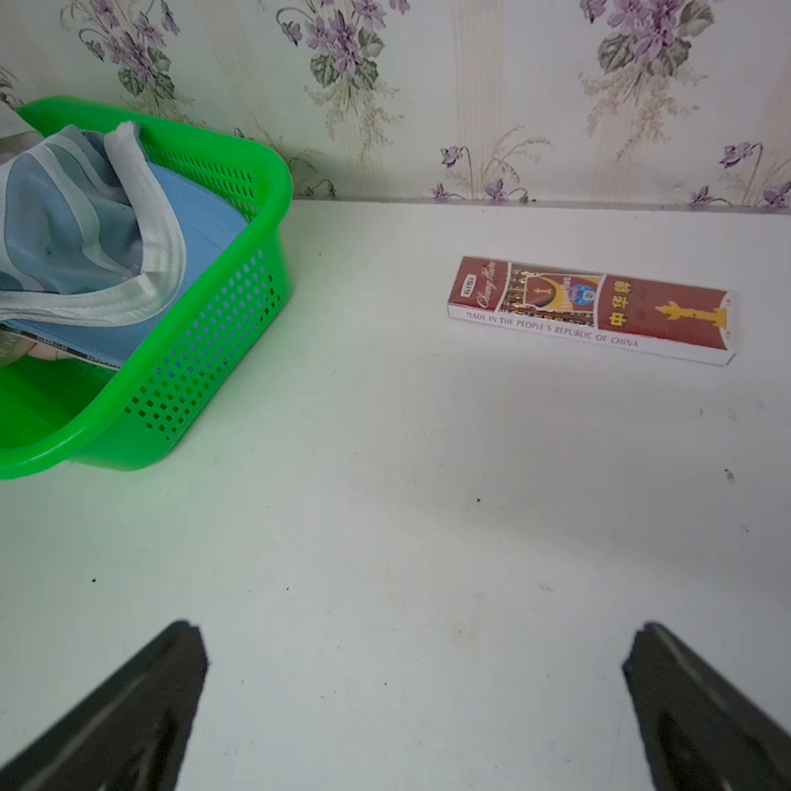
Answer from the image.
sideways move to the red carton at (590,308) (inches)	right 5
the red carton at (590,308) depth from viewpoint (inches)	12
